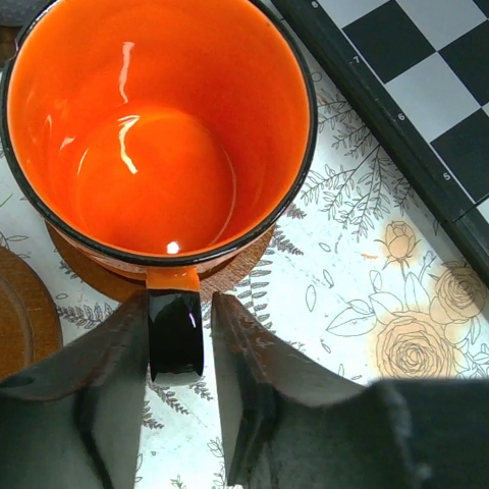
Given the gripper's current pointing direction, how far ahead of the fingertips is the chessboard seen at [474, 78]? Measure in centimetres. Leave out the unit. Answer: 12.2
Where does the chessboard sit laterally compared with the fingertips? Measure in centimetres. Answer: 14.5 to the right
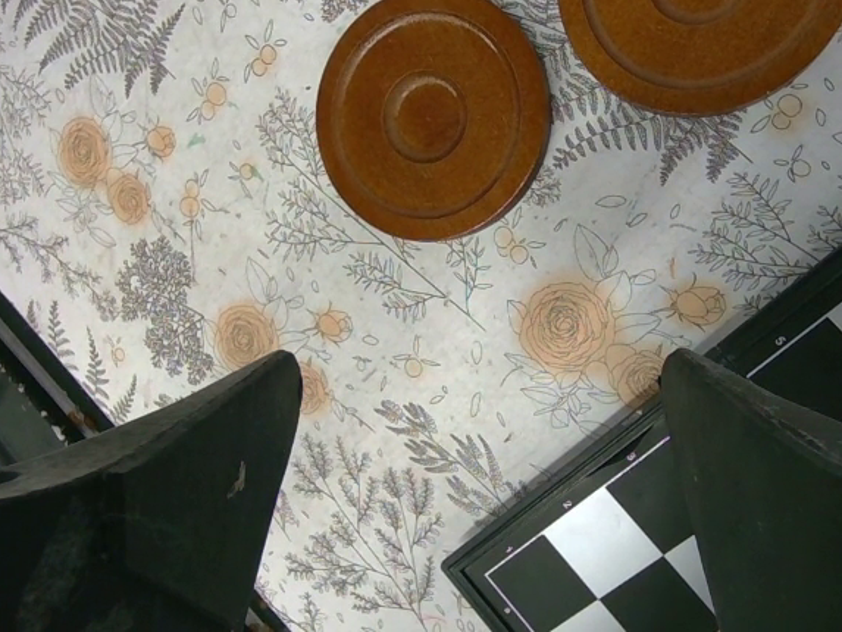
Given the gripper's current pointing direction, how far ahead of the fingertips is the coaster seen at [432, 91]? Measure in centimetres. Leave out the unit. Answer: 16.4
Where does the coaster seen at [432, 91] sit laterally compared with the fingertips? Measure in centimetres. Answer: 2.2 to the left
